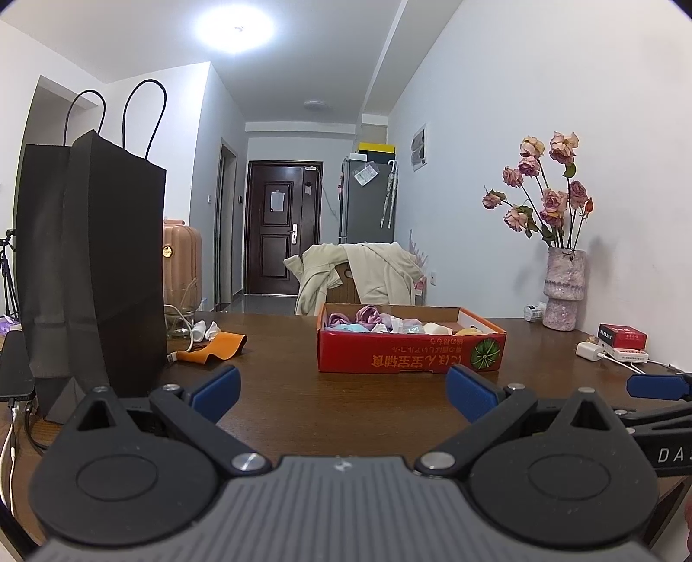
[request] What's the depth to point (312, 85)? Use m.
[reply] 3.067 m.
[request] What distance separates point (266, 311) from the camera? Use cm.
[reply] 386.5 cm.
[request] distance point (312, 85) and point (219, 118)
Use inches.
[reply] 42.8 in.
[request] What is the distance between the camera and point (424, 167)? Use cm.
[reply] 229.0 cm.
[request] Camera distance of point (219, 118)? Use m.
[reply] 3.028 m.
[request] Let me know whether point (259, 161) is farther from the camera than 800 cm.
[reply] No.
